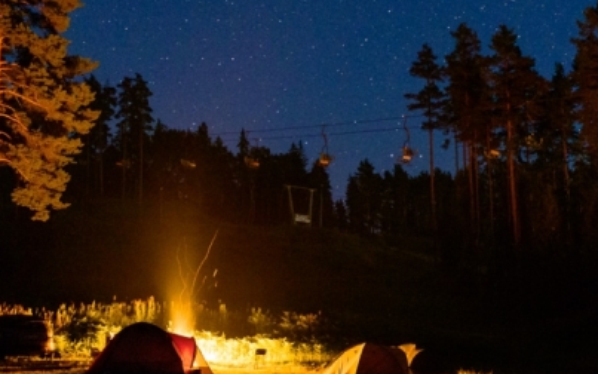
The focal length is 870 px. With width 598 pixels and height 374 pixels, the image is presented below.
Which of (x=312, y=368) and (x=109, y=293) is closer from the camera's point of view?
(x=312, y=368)

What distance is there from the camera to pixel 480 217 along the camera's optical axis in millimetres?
68876

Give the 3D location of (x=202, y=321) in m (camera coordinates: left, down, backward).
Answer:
(3.43, 4.81, -31.56)

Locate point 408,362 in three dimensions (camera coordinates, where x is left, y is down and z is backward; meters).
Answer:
(-2.99, 4.77, -23.50)

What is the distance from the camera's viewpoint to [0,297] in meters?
48.6

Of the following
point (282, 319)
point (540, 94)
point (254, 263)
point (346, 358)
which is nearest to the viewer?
point (346, 358)

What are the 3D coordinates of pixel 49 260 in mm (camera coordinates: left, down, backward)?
(18030, 5315, -64600)

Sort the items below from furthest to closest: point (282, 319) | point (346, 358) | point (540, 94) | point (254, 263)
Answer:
point (254, 263), point (540, 94), point (282, 319), point (346, 358)

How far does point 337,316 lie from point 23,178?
14.6 meters

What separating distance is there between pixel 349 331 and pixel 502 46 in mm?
32555

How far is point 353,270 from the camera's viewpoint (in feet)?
230

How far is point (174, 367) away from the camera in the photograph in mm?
19503

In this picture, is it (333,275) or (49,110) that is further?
(333,275)

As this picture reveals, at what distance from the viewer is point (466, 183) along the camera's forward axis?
71221 mm

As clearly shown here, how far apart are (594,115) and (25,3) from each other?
34670 millimetres

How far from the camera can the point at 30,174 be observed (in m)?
34.6

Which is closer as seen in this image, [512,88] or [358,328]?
[358,328]

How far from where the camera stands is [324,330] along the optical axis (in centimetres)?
3199

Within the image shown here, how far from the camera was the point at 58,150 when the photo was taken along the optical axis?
3548cm

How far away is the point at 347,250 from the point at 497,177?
589 inches

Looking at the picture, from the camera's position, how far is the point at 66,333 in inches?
1151

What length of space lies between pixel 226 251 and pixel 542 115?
30.4 m

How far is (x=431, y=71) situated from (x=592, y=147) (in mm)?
15350
